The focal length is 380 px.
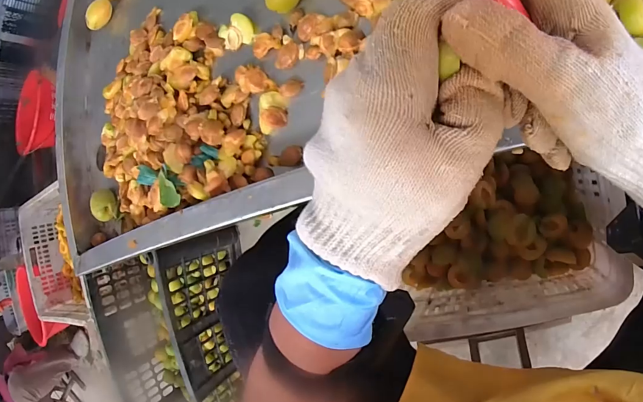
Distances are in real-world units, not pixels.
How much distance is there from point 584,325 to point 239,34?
78.9 cm

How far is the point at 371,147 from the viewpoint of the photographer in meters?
0.15

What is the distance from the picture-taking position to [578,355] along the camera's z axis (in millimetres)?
607

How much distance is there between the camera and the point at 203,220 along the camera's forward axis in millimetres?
349

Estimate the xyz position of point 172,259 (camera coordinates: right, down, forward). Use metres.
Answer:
(-0.312, 0.109, 0.719)

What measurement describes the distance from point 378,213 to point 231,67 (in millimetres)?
316

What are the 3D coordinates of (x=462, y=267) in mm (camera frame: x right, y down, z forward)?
(222, 107, 564)

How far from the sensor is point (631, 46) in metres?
0.11

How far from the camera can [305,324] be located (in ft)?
0.64

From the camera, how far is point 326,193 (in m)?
0.17

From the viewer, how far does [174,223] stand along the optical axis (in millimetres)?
368

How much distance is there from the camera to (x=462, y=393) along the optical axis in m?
0.32

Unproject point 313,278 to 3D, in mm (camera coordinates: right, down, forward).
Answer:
(-5, 38, 185)

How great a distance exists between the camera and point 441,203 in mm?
153
